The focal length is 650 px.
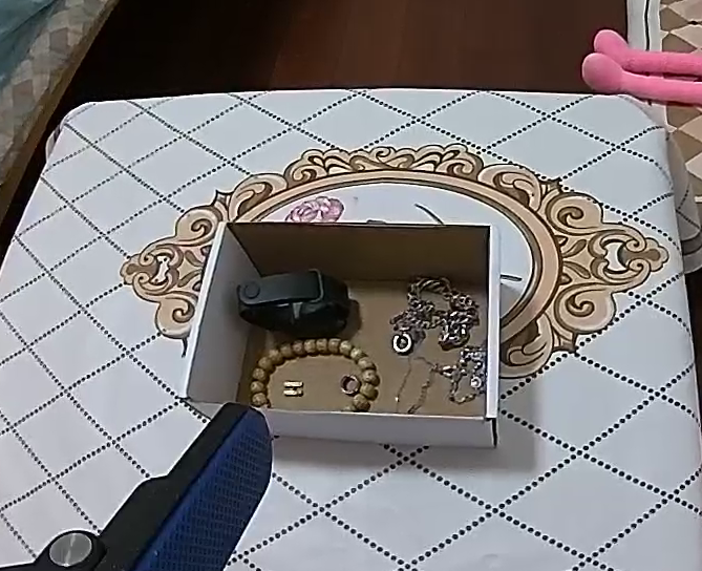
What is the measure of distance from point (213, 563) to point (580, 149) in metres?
0.454

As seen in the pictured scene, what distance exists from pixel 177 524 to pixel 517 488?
0.322 metres

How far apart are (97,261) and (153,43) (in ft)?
3.311

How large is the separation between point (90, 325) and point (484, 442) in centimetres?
31.8

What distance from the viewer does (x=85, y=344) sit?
1.593ft

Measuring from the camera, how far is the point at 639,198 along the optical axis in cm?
44.3

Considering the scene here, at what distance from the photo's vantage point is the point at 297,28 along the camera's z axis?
128.3 centimetres

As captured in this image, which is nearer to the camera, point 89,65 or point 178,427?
point 178,427

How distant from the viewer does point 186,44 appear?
4.356ft

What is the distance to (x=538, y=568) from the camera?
34.7 centimetres

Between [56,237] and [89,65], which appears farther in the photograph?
[89,65]

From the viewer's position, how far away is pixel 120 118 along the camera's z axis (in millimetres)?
599

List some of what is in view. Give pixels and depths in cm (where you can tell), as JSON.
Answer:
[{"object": "shallow cardboard box", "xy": [208, 311], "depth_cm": 39.8}, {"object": "patterned table", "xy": [439, 563], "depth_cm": 36.2}, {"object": "black watch", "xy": [294, 302], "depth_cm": 41.0}, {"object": "wooden bead bracelet", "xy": [315, 374]}]

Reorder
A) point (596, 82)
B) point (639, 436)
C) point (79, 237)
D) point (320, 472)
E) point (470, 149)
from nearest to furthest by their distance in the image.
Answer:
point (639, 436)
point (320, 472)
point (470, 149)
point (79, 237)
point (596, 82)

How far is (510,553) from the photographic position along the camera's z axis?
355 millimetres

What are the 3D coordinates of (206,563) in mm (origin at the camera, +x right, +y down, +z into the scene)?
(-25, 43, 95)

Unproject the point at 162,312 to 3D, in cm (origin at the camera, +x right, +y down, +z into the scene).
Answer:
(-14.7, 2.2, 48.5)

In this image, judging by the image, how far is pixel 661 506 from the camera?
34.4cm
